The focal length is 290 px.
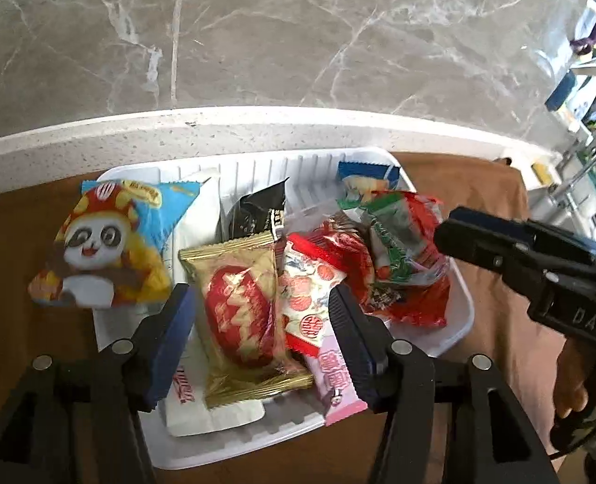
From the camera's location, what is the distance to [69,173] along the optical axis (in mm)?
186

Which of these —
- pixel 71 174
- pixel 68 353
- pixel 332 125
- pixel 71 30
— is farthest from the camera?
pixel 332 125

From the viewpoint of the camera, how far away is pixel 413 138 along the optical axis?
0.334 metres

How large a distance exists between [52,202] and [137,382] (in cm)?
21.8

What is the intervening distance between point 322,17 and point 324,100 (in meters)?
0.085

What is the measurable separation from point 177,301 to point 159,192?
98mm

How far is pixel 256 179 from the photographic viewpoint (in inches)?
9.95

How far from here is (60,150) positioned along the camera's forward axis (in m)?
0.164

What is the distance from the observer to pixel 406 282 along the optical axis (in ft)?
0.727

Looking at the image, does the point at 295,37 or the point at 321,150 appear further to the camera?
the point at 321,150

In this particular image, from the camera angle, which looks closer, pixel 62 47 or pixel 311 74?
pixel 62 47

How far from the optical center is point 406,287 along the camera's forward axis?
0.736ft

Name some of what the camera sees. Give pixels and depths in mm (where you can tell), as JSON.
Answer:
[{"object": "white ribbed tray", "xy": [454, 328], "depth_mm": 235}, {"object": "panda packet", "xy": [106, 245]}, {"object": "gold-and-red packet", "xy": [242, 314]}, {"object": "strawberry-print packet", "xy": [307, 296], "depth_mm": 188}]

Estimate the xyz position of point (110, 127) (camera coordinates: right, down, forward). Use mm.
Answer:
(-144, -88, 176)

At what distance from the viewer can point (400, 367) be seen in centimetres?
7.3

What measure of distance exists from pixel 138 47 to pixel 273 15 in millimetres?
98

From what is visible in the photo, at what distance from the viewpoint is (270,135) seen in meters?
0.248

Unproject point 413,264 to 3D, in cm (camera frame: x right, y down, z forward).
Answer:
(9.5, 1.9, 22.3)
